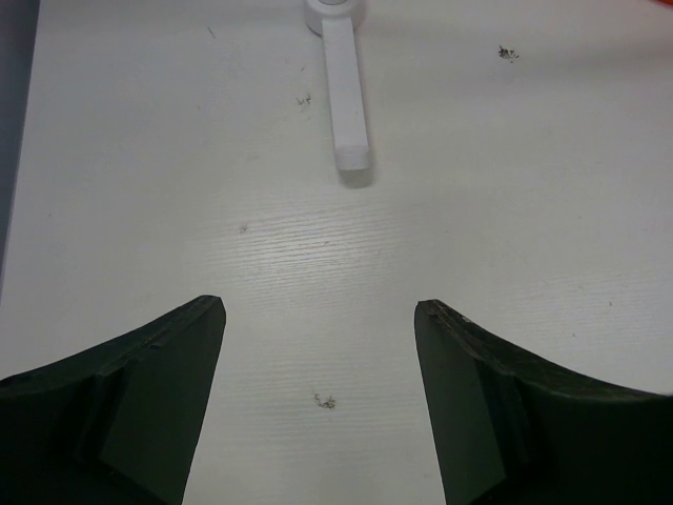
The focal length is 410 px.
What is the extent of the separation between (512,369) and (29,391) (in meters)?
0.08

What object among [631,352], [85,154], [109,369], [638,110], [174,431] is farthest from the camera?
[85,154]

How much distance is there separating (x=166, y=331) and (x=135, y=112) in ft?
1.23

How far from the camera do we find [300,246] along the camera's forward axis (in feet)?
1.16

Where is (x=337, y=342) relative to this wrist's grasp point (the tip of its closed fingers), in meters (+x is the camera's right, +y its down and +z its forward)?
(0.009, 0.050, 0.180)

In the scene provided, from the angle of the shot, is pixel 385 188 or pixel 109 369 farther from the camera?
pixel 385 188

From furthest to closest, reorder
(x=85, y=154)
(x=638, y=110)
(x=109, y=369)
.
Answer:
(x=85, y=154) > (x=638, y=110) > (x=109, y=369)

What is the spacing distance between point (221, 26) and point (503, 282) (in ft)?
1.22

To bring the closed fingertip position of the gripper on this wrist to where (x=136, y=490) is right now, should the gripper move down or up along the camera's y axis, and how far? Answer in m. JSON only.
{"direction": "down", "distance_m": 0.032}

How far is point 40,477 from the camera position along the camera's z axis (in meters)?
0.06

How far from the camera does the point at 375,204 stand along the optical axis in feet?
1.17

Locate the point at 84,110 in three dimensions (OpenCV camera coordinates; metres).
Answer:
(-0.249, -0.148, 0.408)

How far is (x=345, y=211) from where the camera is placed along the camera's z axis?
358 millimetres

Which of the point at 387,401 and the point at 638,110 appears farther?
the point at 638,110

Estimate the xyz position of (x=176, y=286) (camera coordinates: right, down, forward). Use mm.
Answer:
(-134, 24, 352)

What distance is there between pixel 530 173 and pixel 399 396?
0.718 ft

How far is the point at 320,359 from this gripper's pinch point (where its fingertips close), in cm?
18.8

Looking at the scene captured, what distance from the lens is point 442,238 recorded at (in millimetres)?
344

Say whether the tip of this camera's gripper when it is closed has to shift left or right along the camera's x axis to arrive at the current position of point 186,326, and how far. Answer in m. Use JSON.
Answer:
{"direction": "left", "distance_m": 0.035}

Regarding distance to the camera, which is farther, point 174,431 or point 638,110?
point 638,110

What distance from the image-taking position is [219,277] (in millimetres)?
352

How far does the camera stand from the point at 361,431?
0.31 meters

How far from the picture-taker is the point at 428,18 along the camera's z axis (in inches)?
15.85

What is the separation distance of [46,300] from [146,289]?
92mm

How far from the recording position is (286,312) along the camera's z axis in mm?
339

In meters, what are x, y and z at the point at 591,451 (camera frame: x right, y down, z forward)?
(0.034, 0.026, 0.054)

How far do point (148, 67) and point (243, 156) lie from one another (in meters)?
0.15
